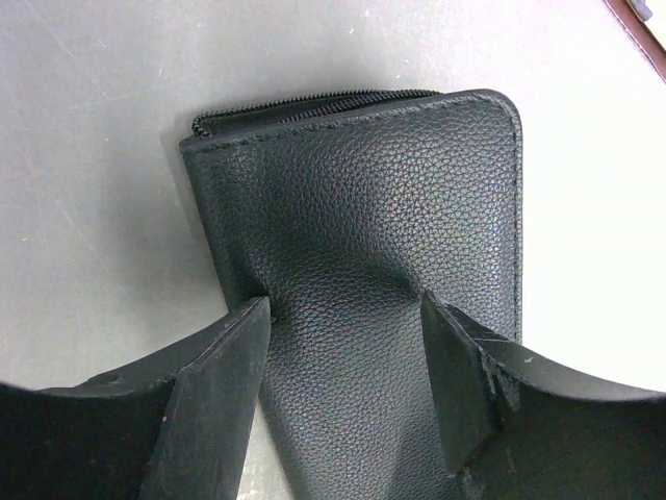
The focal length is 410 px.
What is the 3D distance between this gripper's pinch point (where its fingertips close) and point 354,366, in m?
0.026

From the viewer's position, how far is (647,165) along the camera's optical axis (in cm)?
33.2

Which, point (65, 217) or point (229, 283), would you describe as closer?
point (65, 217)

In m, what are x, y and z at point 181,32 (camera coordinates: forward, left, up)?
(0.119, 0.046, 0.065)

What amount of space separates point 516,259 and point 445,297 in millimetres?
33

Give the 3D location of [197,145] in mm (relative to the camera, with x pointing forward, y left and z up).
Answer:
(123, 43, 32)

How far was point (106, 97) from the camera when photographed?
0.113 meters

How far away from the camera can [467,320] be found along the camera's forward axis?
113 mm

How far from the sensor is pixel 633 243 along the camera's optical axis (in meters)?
0.354

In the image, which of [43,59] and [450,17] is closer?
[43,59]

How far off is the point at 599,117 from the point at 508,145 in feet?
0.576

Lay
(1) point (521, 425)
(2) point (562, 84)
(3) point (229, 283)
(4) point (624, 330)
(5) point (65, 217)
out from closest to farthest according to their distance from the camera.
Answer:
(1) point (521, 425), (5) point (65, 217), (3) point (229, 283), (2) point (562, 84), (4) point (624, 330)

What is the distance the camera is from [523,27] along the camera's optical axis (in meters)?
0.205

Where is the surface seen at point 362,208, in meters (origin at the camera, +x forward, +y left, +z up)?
(0.139, -0.008, 0.014)

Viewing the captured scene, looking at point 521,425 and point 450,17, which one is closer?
point 521,425

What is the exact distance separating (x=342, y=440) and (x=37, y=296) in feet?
0.390

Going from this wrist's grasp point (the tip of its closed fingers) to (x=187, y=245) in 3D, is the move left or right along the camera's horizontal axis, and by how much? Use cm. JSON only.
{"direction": "left", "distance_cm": 5.1}

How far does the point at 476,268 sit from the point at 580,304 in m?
0.220

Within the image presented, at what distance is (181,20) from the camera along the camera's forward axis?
0.119m

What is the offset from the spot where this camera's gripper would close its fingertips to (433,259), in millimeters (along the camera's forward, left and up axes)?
(0, -34, 16)

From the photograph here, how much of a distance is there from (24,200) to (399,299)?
0.119 meters

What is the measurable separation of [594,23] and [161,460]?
0.304 m

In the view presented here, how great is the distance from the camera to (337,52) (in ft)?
0.491

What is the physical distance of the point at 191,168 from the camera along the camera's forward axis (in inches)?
4.98

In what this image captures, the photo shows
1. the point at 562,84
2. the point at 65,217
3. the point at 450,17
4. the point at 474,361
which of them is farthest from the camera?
the point at 562,84

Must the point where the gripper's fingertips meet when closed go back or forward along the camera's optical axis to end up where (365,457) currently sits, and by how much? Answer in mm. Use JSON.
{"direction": "forward", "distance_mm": 19}

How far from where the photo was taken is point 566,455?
0.056m
